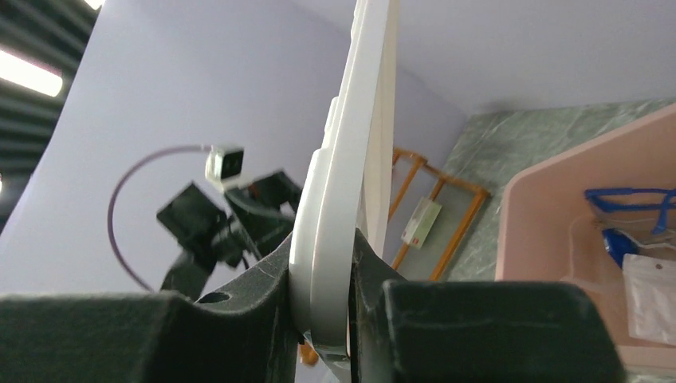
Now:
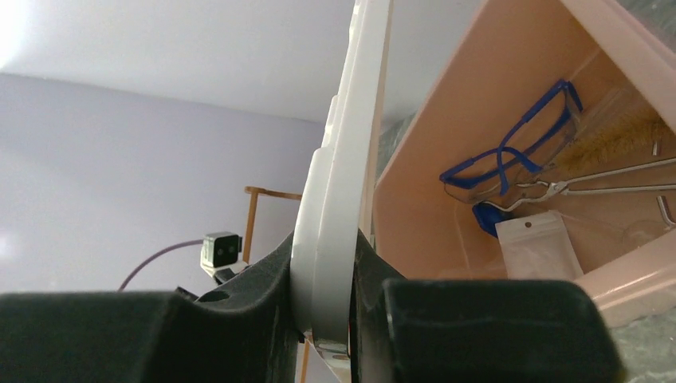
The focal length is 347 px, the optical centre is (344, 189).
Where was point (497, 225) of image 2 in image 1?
[626, 255]
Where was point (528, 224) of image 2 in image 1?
[659, 266]
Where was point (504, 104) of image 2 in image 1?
out of view
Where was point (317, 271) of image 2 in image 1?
moved
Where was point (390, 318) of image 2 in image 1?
on the gripper
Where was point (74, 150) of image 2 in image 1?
[191, 22]
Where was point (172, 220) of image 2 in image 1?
[259, 123]
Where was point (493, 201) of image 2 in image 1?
[628, 233]
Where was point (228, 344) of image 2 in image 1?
on the gripper
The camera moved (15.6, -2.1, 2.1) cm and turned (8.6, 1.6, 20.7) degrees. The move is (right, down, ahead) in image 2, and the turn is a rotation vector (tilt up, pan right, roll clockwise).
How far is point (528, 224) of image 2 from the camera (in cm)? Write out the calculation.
Match in image 1: (659, 266)
Lens distortion: small
Corrected for the turn = (659, 266) rotated by (-8.6, -1.6, -20.7) degrees = (664, 202)
Disparity in x = 664 - 528 = 136 px
Pixels from centre = 664 - 344 = 320 px
Depth = (focal length * move right - pixels from centre * move ahead) / disparity = (347 * 15.6 - 320 * 2.1) / 136 = (5413.2 - 672) / 136 = 4741.2 / 136 = 34.9 cm
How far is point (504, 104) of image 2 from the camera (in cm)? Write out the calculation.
Match in image 1: out of view, so can't triangulate
Depth ≈ 30.9 cm
